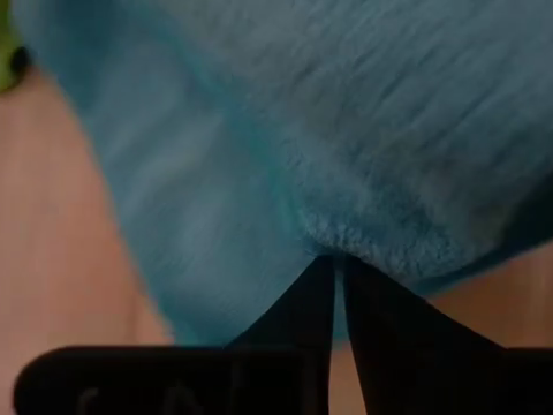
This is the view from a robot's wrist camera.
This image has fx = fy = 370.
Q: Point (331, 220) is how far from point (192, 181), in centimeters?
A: It's about 5.6 cm.
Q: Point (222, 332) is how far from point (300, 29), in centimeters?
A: It's about 10.6 cm.
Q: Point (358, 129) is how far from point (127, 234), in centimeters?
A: It's about 9.8 cm.
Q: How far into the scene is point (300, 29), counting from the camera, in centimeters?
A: Depth: 12.4 cm.
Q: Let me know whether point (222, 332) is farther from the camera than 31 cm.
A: No
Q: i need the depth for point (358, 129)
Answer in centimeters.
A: That's 11.4 cm.
